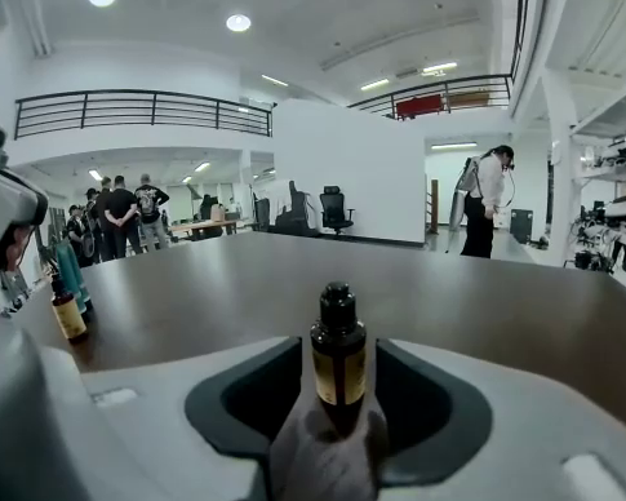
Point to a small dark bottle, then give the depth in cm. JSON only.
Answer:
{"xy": [340, 359], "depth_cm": 9.0}

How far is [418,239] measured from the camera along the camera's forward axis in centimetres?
305.1

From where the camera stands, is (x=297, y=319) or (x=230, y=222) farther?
(x=230, y=222)

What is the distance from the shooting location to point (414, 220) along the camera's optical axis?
3028mm

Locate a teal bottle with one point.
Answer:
(67, 274)

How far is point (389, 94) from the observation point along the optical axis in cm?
390.3

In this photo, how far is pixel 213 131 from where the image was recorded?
3883mm

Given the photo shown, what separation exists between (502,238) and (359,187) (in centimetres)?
357.1

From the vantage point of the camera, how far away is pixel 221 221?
2037mm

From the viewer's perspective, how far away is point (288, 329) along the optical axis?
189 mm

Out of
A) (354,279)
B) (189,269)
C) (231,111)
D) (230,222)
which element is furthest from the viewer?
(231,111)

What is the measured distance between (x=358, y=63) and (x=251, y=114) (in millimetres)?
4215

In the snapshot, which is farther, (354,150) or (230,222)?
(354,150)

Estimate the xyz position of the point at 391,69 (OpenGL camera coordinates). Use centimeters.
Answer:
(257.5, 644.3, -496.0)

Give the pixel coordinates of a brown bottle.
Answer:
(67,314)

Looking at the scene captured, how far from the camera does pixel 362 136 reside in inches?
127.48

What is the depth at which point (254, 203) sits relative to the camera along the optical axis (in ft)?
15.574

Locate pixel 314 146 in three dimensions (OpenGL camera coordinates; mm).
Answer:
(-12, 2267, -3948)

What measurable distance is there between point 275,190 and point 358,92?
24.329ft

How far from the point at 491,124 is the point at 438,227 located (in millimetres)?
2781
